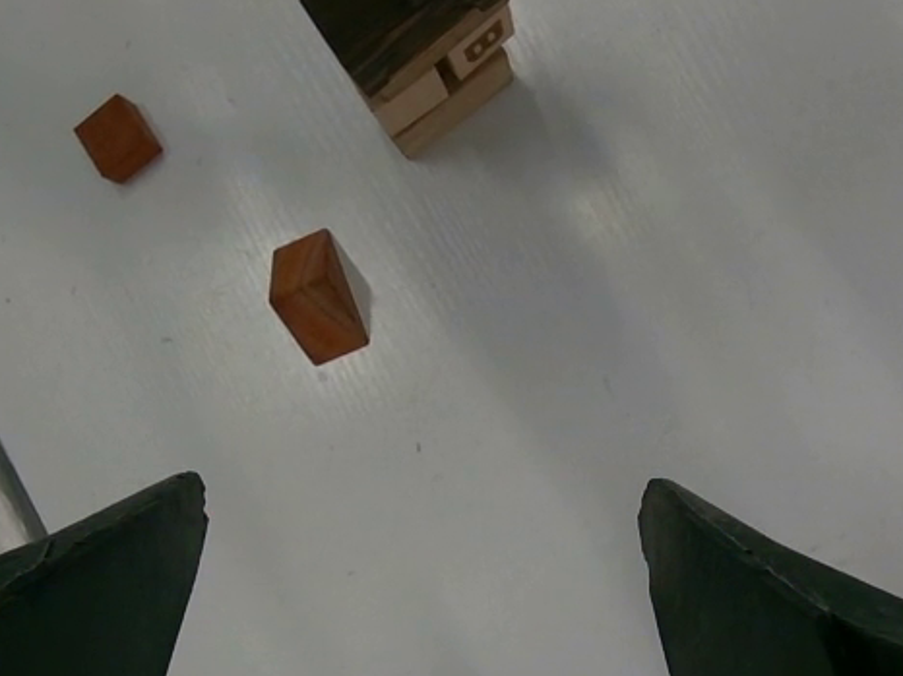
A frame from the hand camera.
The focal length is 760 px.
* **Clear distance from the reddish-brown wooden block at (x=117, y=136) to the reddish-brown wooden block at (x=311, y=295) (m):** 0.082 metres
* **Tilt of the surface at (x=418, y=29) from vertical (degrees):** 2°
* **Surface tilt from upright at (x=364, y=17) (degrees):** 88°
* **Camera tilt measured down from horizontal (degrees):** 79°
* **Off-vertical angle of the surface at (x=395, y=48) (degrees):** 2°
